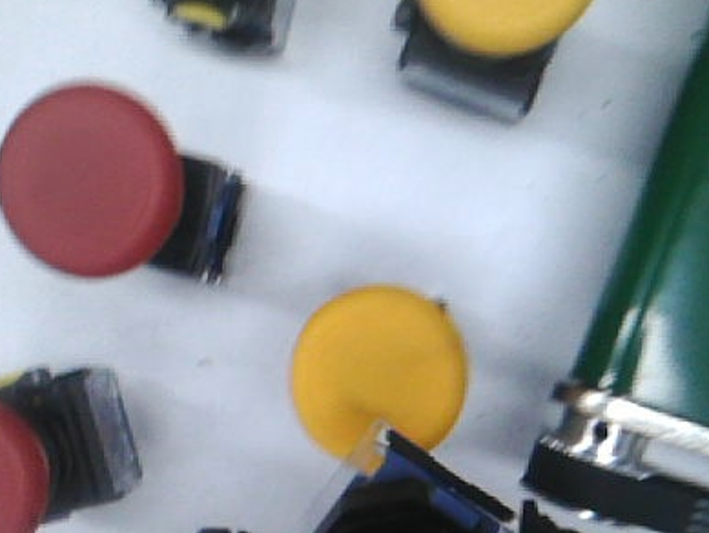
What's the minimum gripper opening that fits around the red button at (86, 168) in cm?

3.8 cm

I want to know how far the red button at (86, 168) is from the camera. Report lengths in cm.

18.5 cm

